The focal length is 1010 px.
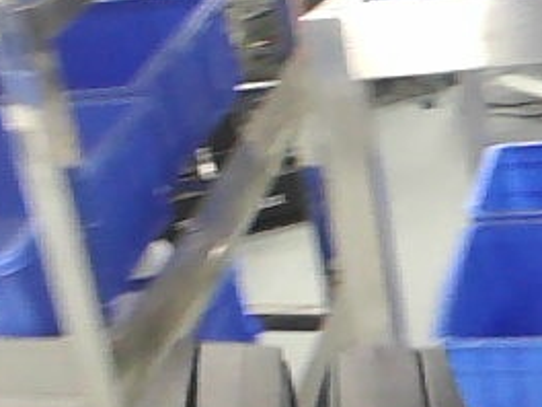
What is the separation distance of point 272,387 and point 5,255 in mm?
926

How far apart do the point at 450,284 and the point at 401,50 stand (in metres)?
0.35

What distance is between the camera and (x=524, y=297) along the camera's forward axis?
50.03 inches

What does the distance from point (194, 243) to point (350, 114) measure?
0.38 meters

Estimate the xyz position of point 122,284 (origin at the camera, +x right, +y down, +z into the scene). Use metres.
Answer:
(-0.171, 0.093, 1.172)

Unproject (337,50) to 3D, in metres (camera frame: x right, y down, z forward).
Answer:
(0.056, -0.128, 0.847)

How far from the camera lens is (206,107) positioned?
1.47 metres

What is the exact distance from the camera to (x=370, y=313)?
36.30 inches

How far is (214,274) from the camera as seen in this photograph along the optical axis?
122.0 cm

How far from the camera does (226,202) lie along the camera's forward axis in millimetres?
1274

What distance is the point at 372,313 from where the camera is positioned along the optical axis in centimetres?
92.2

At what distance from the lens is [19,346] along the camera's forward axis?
103.9cm

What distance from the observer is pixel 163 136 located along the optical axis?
4.320 ft

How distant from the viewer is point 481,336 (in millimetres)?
1218

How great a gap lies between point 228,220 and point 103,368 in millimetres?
317

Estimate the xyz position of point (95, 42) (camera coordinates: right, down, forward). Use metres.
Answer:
(-0.278, -0.256, 1.606)
